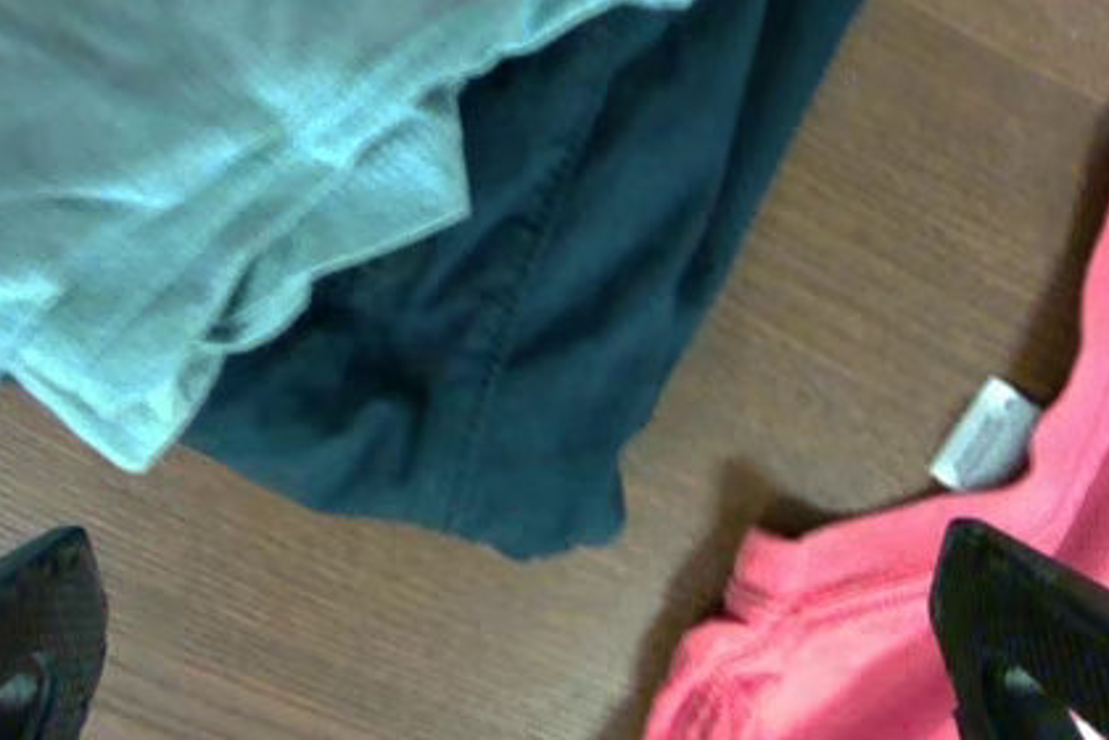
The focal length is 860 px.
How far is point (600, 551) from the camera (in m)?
0.24
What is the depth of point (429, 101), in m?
0.17
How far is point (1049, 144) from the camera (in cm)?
24.6
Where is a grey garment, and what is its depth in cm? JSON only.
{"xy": [91, 25], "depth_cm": 14.0}
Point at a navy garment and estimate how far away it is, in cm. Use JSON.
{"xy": [444, 405], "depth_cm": 19.2}
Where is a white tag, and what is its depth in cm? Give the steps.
Pixel: (983, 453)
Edge pixels: (961, 489), (1019, 395)
Apparent span = √((1019 - 961)² + (489 - 395)²) = 110 px
Actual span ≈ 3.2 cm
Distance from the camera = focal length · actual span / apparent span = 860 · 3.2 / 110 = 25.0 cm
